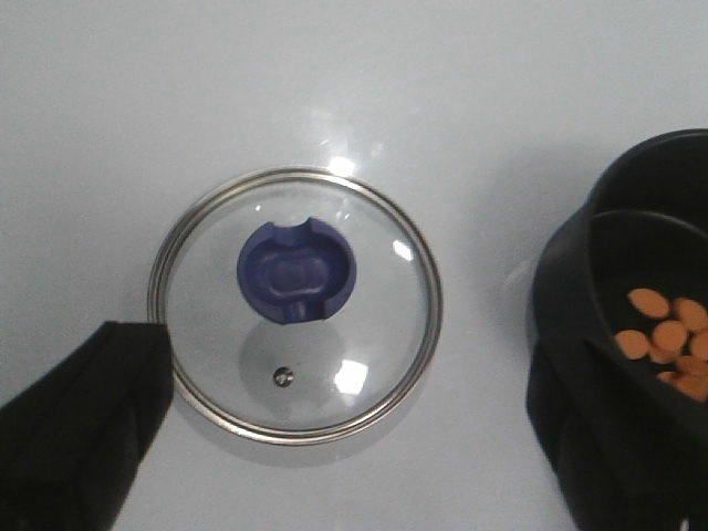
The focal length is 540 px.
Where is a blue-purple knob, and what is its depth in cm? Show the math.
Position in the image: (295, 271)
Opposite edges: (238, 277), (355, 264)
Size in the image = sqrt((355 - 238)^2 + (277 - 264)^2) = 118 px
True size: about 5.9 cm
Distance = focal length * true size / size in the image = 540 * 5.9 / 118 = 27.0 cm
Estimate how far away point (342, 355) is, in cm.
31.7
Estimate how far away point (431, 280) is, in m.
0.333
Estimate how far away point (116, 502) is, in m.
0.086
